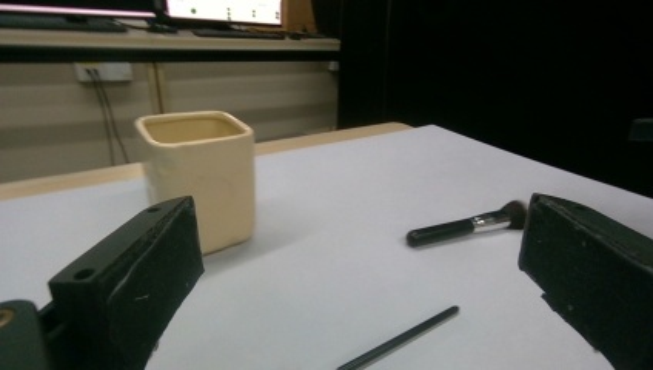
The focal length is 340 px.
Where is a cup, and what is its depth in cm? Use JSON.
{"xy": [193, 167], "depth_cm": 25.2}
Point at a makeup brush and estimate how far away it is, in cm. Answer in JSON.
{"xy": [509, 218], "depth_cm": 37.1}
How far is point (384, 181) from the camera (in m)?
0.468
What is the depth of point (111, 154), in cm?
131.9
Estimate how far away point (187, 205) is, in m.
0.082
